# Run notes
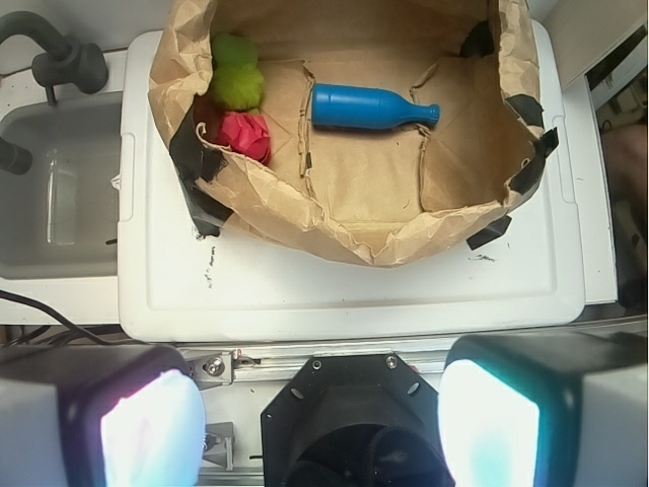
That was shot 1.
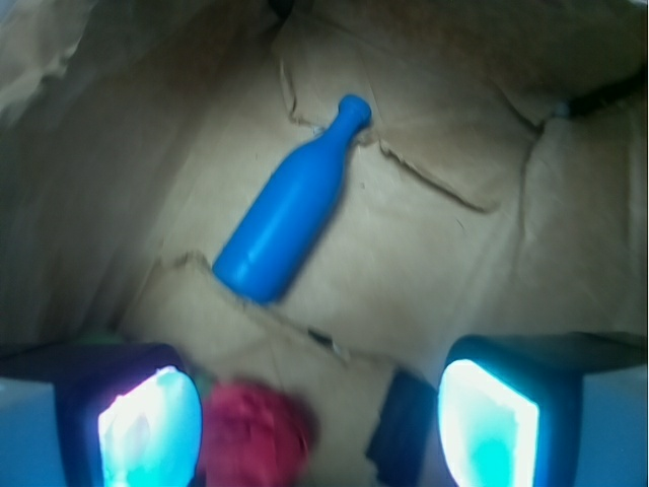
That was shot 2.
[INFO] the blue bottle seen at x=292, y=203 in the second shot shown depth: 153mm
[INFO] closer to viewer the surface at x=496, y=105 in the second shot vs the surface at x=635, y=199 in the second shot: the surface at x=635, y=199 in the second shot
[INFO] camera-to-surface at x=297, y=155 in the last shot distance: 158mm
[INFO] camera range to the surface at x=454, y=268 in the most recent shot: 172mm
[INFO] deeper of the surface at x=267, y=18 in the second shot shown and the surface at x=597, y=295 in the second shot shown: the surface at x=267, y=18 in the second shot shown
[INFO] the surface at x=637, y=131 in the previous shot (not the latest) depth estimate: 391mm
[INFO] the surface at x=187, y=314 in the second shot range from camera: 174mm
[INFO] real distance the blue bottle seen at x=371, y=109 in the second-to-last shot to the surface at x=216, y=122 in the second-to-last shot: 131mm
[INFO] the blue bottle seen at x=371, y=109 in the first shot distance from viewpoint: 275mm
